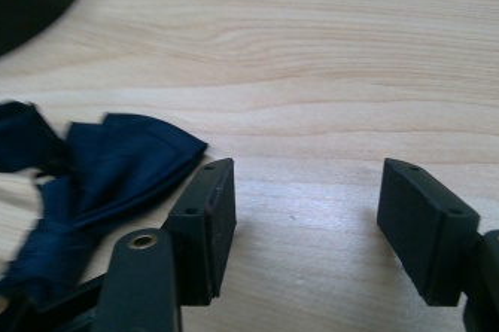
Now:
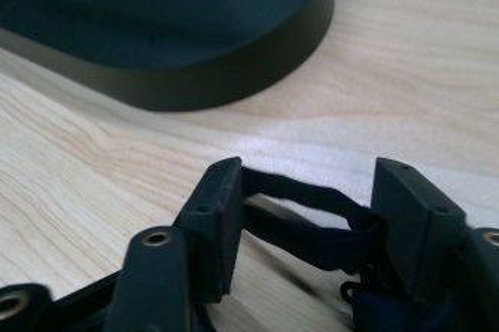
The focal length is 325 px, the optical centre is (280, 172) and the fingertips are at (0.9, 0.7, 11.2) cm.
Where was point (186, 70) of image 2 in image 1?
out of view
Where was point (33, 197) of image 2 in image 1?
out of view
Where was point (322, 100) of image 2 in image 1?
[65, 55]
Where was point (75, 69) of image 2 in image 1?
out of view
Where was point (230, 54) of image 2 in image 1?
out of view
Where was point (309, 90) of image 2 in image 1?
[53, 49]
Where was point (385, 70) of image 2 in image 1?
[124, 23]
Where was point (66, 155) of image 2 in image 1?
out of view
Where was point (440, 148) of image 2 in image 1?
[161, 73]
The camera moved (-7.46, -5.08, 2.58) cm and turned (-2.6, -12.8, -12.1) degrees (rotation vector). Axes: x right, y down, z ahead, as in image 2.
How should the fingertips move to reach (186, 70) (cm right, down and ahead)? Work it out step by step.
In image 1: out of view, so can't triangulate
Depth by eye ~ 13.3 cm
Right of the camera = (x - centre x) * depth / focal length = (186 - 280) * 13.3 / 325 = -3.8 cm
Down from the camera = (y - centre y) * depth / focal length = (70 - 172) * 13.3 / 325 = -4.2 cm
From the fingertips = (right, down, depth) - fingertips = (-3.8, -4.2, 13.3) - (0.9, 0.7, 11.2) = (-4.7, -4.9, 2.1) cm
Would the fingertips close on that exact spot? no
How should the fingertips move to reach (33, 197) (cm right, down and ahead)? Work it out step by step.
In image 1: out of view, so can't triangulate
Depth by eye ~ 14.7 cm
Right of the camera = (x - centre x) * depth / focal length = (33 - 280) * 14.7 / 325 = -11.2 cm
Down from the camera = (y - centre y) * depth / focal length = (197 - 172) * 14.7 / 325 = 1.1 cm
From the fingertips = (right, down, depth) - fingertips = (-11.2, 1.1, 14.7) - (0.9, 0.7, 11.2) = (-12.1, 0.4, 3.5) cm
Would the fingertips close on that exact spot? no
